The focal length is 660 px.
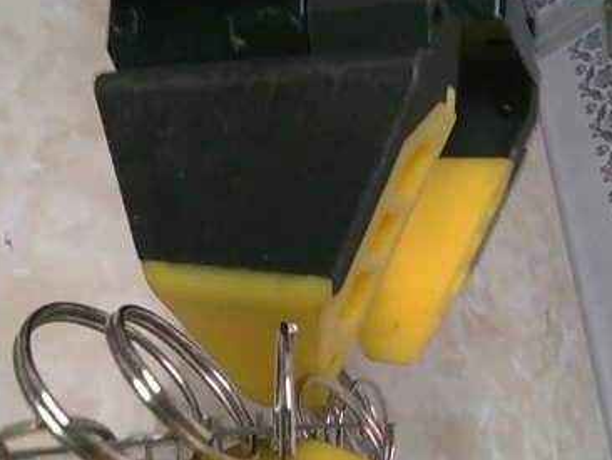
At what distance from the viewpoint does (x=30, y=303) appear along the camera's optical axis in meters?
0.302

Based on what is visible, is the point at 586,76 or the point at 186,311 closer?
the point at 186,311

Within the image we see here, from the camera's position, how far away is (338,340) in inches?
4.42

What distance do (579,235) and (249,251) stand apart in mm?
692

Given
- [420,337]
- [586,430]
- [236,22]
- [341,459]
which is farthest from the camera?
[586,430]

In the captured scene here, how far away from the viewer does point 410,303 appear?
17.8 centimetres

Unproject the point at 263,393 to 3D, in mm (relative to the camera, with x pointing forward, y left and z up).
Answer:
(118, 8, -29)

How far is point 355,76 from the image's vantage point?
94mm

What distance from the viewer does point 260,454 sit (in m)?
0.085

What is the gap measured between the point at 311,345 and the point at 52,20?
0.336 m

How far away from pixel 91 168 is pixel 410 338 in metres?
0.234

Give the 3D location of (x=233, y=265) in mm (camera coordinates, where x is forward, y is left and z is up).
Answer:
(103, 11, -5)

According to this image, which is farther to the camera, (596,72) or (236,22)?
(596,72)

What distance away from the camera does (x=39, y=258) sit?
31.3 cm

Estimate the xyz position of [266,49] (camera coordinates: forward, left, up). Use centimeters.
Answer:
(10.6, 0.6, 2.9)

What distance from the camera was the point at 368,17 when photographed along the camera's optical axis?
0.098 metres

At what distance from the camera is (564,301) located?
25.13 inches

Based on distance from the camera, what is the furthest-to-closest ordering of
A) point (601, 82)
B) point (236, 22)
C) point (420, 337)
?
point (601, 82) > point (420, 337) > point (236, 22)

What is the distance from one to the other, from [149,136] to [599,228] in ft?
2.265

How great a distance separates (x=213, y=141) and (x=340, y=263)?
1.11 inches

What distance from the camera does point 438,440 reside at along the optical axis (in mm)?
447

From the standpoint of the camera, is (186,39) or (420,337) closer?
(186,39)

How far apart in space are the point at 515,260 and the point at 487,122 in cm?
46.4
